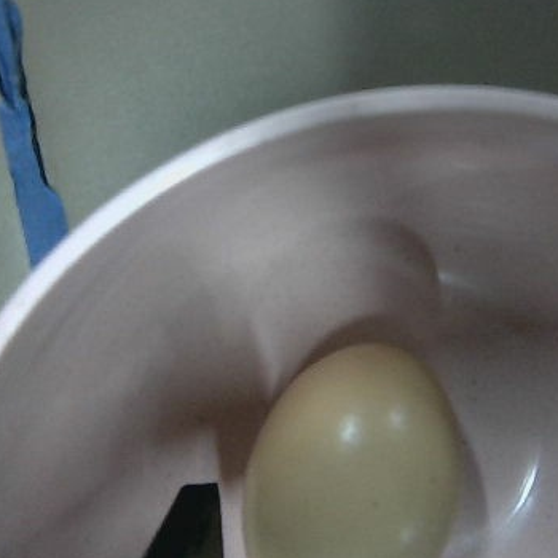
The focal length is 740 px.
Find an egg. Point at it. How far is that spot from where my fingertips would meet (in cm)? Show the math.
Where the fingertips would meet: at (436, 502), depth ≈ 16.0 cm
Egg: at (351, 488), depth ≈ 14.3 cm
Forward = object depth − fingertip depth = 14.3 − 16.0 = -1.7 cm
Right of the fingertips ≈ -1.8 cm
Down from the fingertips ≈ -0.9 cm
Distance = √(forward² + right² + down²) = √((-1.7)² + (-1.8)² + (-0.9)²) = 2.6 cm
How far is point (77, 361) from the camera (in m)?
0.11
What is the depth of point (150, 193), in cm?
9.7
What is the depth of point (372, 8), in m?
0.17
